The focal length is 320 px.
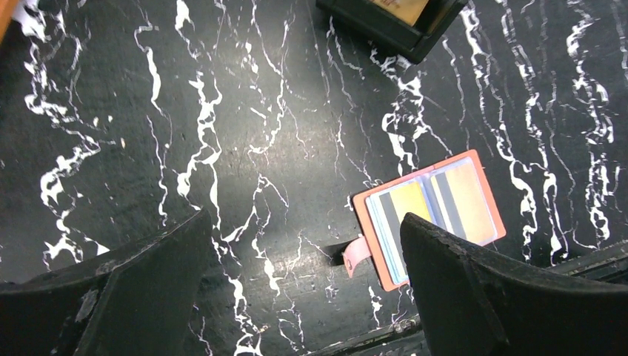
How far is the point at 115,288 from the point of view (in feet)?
0.253

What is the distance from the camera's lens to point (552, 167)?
391mm

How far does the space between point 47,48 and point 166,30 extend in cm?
9.9

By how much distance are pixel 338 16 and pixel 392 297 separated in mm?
291

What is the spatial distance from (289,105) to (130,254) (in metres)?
0.248

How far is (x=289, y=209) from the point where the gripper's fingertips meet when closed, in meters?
0.165

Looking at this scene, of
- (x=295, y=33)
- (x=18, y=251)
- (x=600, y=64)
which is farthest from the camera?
(x=600, y=64)

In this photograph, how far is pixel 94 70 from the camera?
28.2cm

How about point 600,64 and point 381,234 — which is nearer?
point 381,234

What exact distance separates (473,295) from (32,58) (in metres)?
0.364

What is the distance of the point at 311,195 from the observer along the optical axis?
1.046 feet

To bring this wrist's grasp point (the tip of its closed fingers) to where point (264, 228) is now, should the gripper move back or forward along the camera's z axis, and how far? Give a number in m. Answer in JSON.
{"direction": "forward", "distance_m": 0.157}

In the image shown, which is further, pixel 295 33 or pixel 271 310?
pixel 295 33

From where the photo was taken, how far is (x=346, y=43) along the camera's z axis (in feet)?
1.113

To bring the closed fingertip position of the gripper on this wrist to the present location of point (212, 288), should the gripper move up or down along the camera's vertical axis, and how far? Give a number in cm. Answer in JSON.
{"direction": "down", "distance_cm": 8.0}

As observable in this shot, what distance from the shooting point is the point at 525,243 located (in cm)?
37.4

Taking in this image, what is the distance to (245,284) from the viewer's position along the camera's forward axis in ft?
0.980

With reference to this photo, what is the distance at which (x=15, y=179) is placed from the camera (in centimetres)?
26.3

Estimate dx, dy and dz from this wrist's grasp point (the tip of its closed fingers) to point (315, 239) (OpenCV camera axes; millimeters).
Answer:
(10, 40, 167)

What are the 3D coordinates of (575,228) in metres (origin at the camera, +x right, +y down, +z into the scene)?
(0.331, 0.058, 0.392)

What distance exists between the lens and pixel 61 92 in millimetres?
275

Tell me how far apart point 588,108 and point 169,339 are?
53.2cm

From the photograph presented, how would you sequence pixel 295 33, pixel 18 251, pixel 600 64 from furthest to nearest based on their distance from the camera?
pixel 600 64 > pixel 295 33 > pixel 18 251

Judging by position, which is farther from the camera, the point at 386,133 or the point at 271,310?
the point at 386,133

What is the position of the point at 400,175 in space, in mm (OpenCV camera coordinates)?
(98, -6, 343)

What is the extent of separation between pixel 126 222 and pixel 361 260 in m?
0.224

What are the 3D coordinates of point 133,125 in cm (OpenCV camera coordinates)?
(-15.7, -5.0, 28.6)
